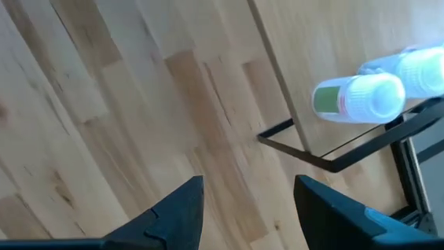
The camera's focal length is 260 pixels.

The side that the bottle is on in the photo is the right.
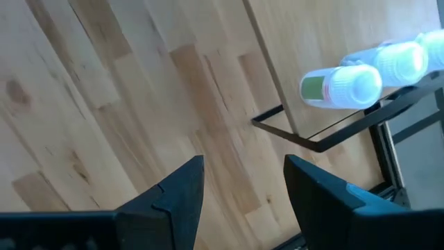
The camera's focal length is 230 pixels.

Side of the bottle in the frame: right.
